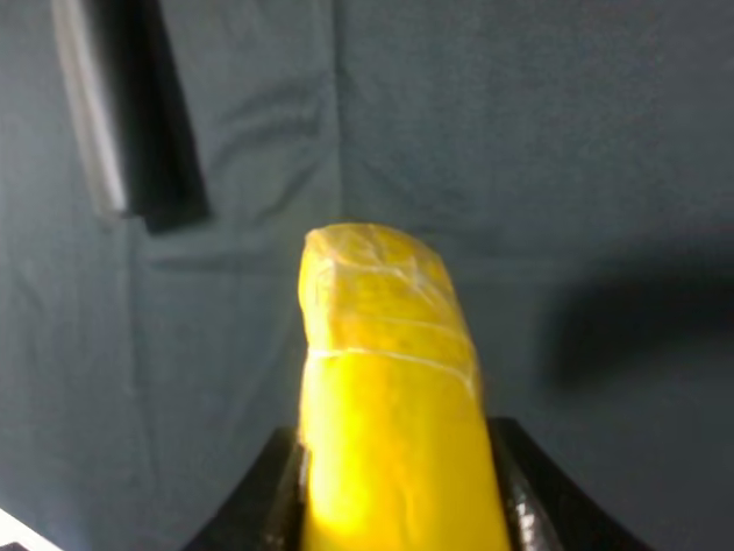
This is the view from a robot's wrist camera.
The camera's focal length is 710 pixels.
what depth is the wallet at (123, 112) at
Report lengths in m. Maybe 0.384 metres.
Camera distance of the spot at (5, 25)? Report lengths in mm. It's about 538 millimetres away.
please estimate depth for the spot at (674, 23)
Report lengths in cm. That's 22.4 centimetres.
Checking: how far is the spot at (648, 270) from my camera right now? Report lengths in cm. It's 23.7 centimetres away.
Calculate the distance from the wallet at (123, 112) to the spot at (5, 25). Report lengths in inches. approx 9.1 inches
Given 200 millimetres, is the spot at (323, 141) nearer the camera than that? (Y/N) N
